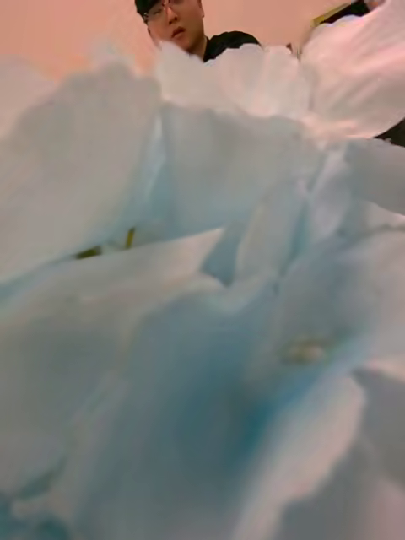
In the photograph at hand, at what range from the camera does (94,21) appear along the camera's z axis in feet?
5.520
